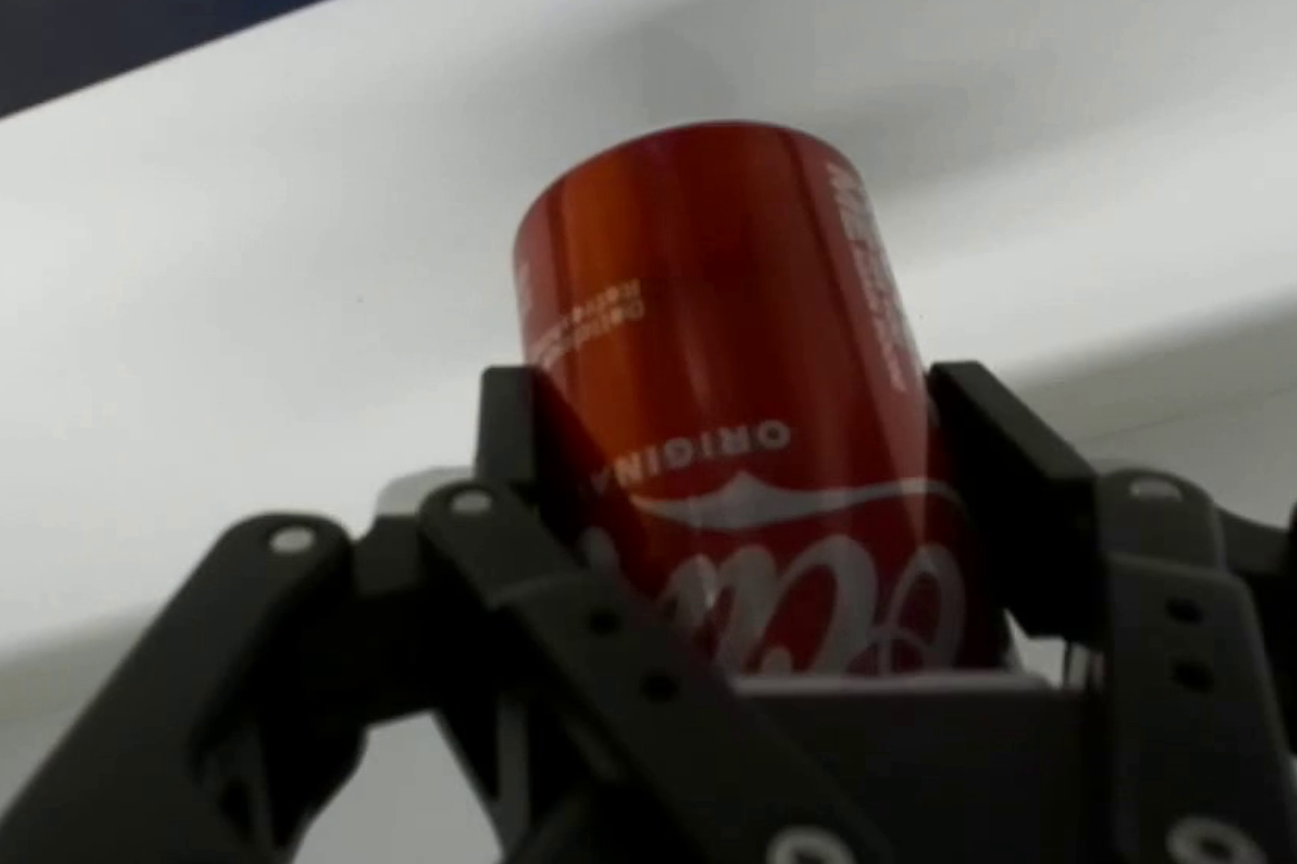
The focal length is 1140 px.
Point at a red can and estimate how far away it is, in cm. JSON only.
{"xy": [761, 499], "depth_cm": 13.2}
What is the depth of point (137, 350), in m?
0.28
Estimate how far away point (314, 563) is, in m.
0.11
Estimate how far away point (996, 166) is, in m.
0.27
